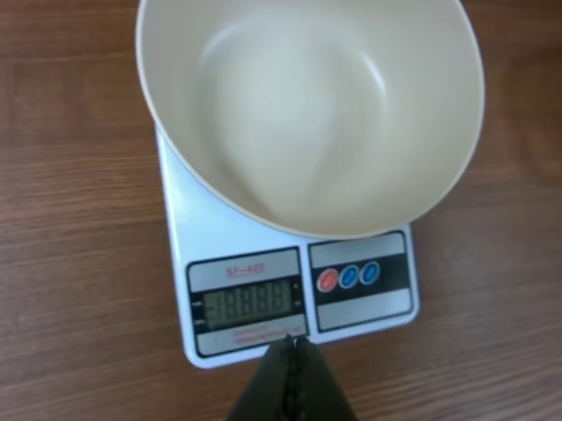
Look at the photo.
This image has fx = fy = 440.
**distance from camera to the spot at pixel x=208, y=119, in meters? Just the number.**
0.245

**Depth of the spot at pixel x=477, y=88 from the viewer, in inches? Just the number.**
8.7

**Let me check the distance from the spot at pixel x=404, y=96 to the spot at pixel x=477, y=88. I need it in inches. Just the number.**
1.9

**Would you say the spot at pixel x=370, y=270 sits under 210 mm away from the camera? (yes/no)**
No.

